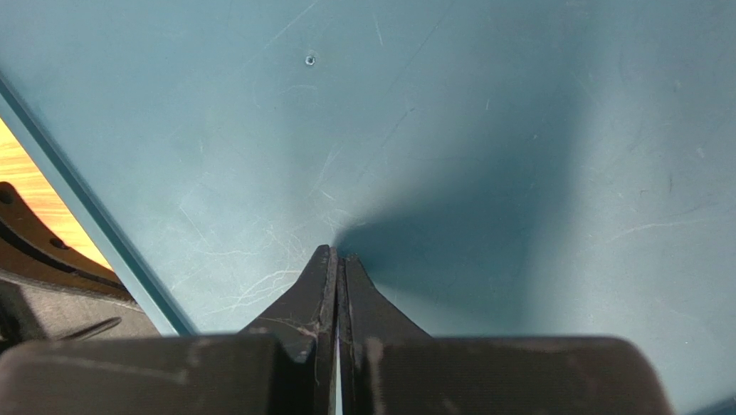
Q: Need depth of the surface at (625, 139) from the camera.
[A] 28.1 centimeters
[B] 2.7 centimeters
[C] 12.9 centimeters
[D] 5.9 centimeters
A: [C]
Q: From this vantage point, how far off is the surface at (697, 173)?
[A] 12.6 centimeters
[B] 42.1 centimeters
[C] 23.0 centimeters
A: [A]
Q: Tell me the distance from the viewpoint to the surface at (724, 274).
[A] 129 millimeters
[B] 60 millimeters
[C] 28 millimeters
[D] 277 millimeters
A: [A]
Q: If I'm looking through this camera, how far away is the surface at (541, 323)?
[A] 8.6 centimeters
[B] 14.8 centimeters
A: [B]
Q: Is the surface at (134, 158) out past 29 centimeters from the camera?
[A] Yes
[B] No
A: [B]
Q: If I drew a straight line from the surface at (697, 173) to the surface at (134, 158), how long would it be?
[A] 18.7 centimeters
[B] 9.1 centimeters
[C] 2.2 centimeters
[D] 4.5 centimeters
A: [A]
